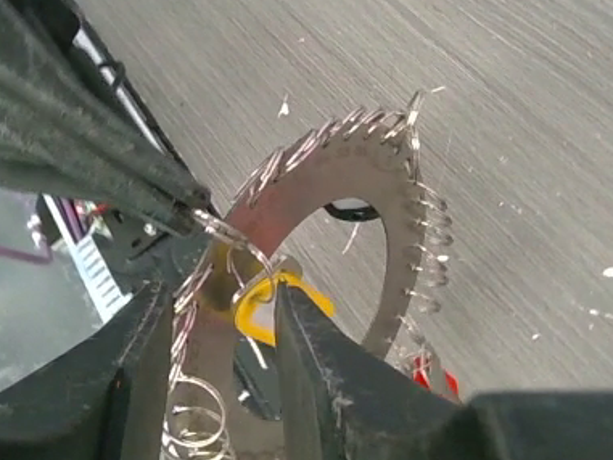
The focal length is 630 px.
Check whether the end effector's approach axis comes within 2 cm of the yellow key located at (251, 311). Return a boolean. False
